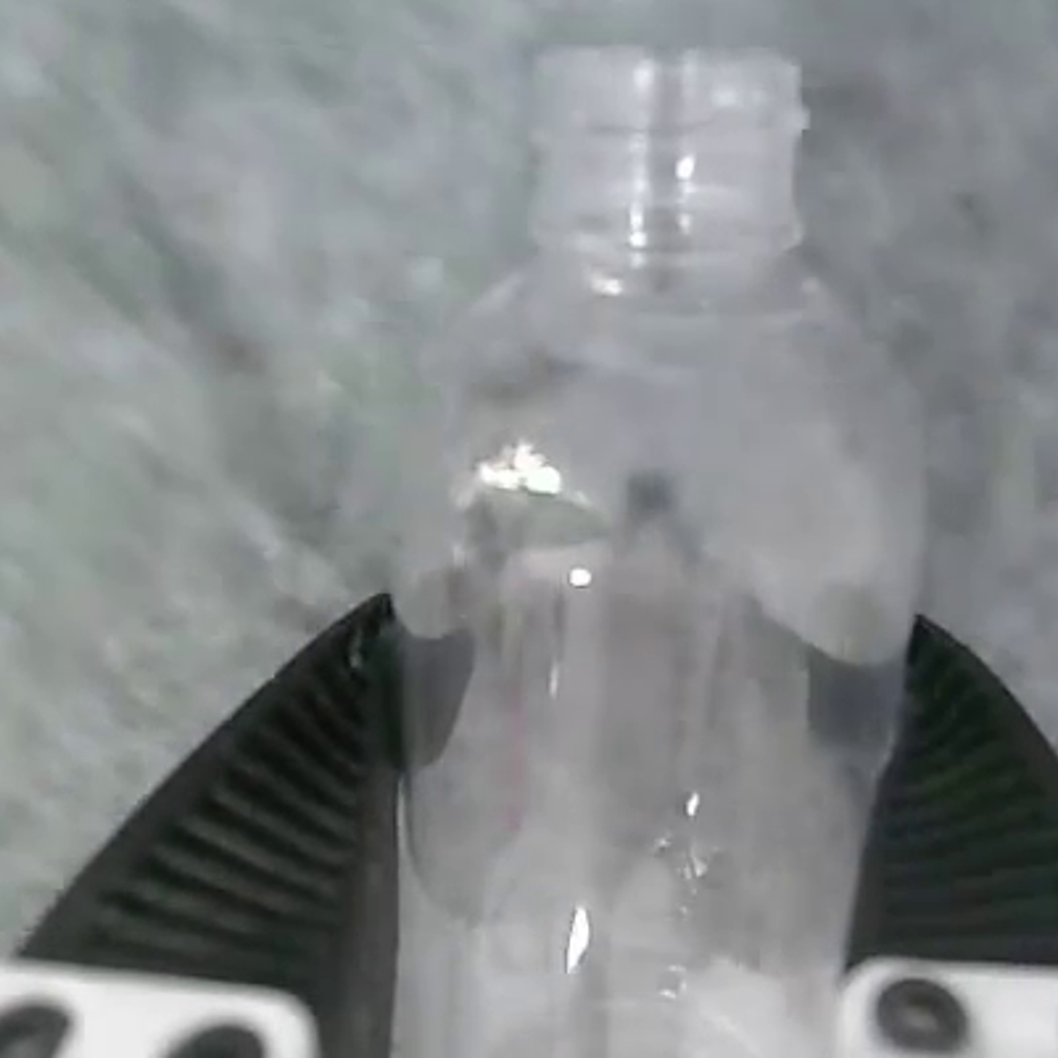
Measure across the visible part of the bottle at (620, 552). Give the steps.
Real size ≈ 5.4 cm
Opposite edges: (402, 552), (919, 552)
Size in the image = 919 - 402 = 517 px
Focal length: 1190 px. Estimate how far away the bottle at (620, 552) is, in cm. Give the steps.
Depth = focal length × real size / size in the image = 1190 × 5.4 / 517 = 12.4 cm
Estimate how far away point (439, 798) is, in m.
0.115
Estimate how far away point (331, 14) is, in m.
0.110
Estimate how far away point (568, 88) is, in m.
0.112
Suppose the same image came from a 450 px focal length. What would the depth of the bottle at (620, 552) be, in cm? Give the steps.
Depth = focal length × real size / size in the image = 450 × 5.4 / 517 = 4.7 cm
